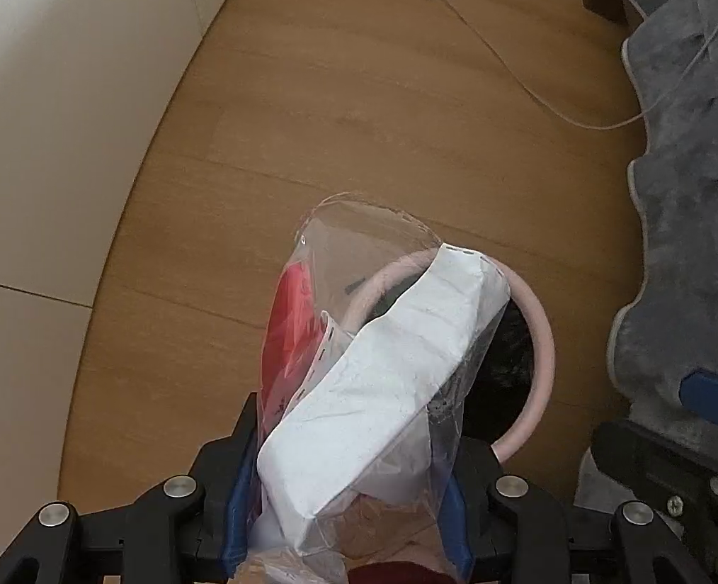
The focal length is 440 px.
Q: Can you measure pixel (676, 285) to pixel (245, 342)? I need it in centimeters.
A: ~48.6 centimeters
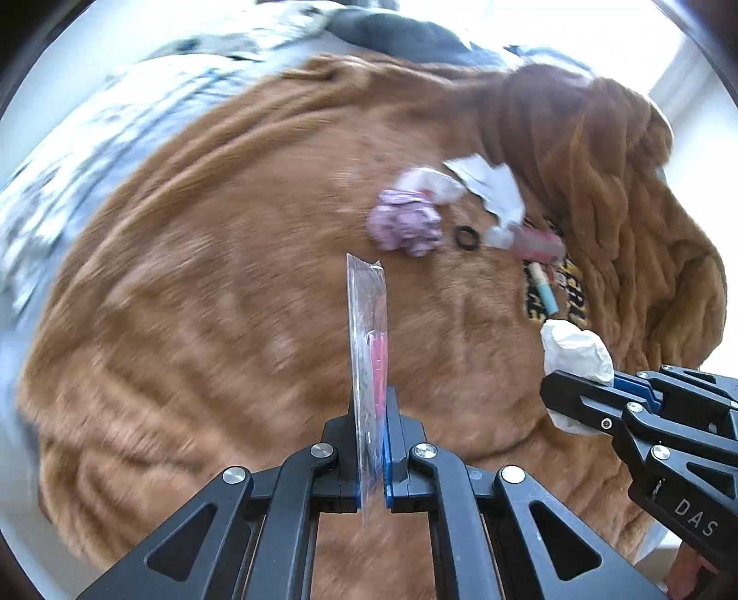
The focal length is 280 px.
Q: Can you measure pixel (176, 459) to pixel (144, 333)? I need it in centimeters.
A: ~10.8 centimeters
